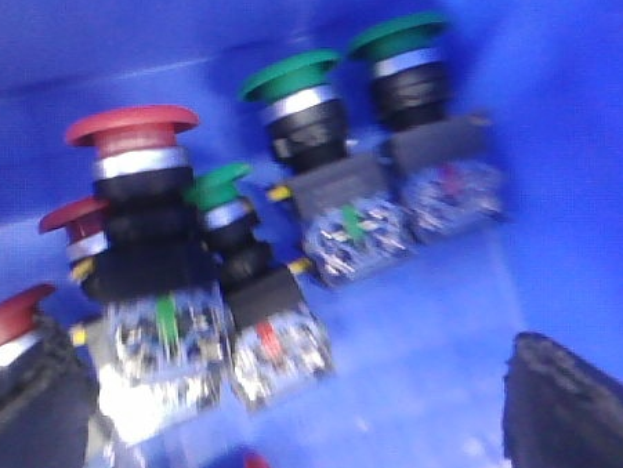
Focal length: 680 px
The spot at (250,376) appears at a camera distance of 0.22 m.
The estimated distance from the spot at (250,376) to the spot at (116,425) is 0.04 m.
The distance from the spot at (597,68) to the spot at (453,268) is 0.10 m.
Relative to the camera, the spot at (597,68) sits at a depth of 0.19 m.
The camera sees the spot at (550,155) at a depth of 0.22 m.
